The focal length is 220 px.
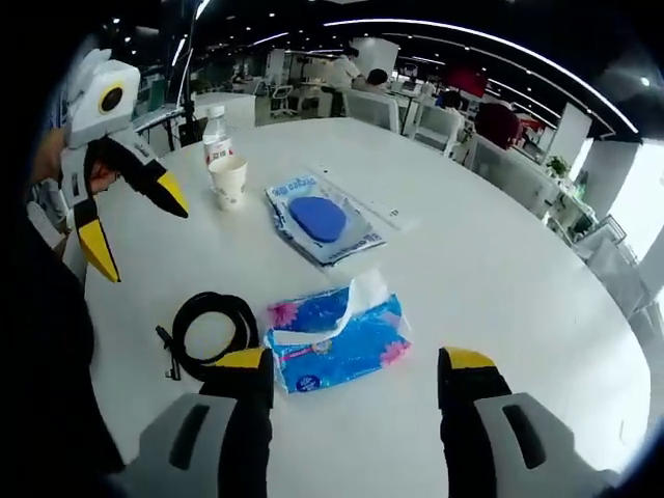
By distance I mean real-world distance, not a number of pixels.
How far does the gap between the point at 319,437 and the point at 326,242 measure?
252mm

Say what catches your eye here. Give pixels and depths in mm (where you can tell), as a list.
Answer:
- long white strip (358, 200): 428 mm
- paper cup (228, 180): 305 mm
- water bottle (215, 136)
- cable (209, 327)
- tissue pack (337, 329)

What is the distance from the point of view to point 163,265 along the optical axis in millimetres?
245

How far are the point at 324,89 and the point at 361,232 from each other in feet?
12.502

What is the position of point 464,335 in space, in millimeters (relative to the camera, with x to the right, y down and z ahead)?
(151, 110, 254)

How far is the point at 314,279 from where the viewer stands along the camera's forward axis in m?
0.281

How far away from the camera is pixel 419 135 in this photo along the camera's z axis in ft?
6.810

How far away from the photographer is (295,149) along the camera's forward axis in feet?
1.901

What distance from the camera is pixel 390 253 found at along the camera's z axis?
1.108ft

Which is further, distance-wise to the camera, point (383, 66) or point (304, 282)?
point (383, 66)

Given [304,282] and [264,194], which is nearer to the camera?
[304,282]

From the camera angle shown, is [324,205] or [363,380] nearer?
[363,380]

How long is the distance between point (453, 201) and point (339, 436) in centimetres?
54.0

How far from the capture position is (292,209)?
1.148ft

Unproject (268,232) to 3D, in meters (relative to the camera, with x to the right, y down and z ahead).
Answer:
(-0.131, -0.032, 0.326)

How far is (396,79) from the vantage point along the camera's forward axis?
2.826 meters

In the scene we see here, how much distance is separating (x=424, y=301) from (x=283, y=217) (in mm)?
249

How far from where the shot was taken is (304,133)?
0.713 meters
